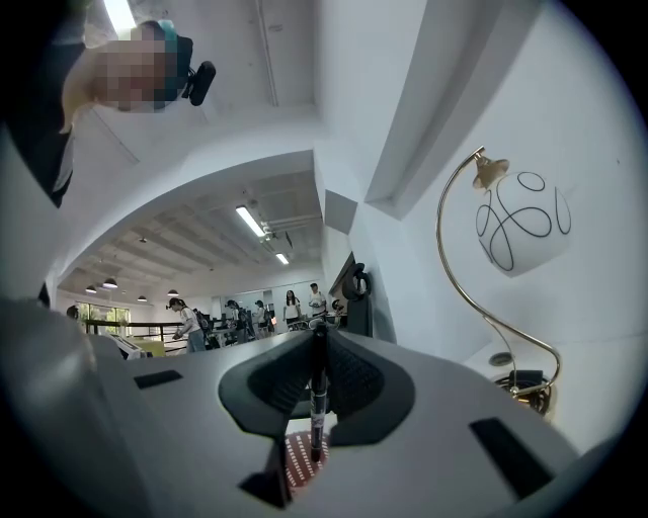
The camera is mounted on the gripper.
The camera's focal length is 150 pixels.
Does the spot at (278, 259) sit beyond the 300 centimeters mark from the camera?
Yes

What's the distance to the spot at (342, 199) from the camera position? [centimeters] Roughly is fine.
~85 centimeters

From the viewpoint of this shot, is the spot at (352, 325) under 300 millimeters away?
No

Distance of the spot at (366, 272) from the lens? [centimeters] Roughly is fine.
~90 centimeters

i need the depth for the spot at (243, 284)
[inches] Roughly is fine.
~188 inches

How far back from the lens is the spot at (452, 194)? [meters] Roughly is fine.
~0.41 meters

